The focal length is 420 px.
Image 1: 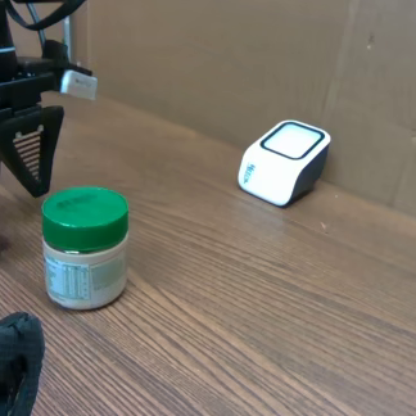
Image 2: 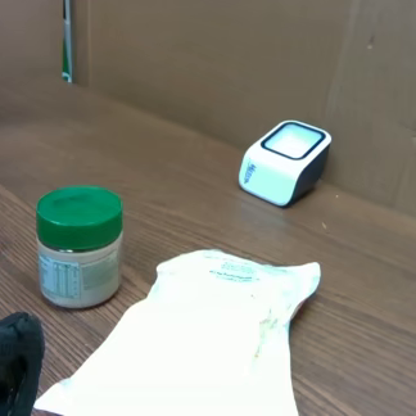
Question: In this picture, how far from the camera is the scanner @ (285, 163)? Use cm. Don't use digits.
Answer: fifty-seven centimetres

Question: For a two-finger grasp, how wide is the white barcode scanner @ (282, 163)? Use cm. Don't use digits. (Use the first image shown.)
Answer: eleven centimetres

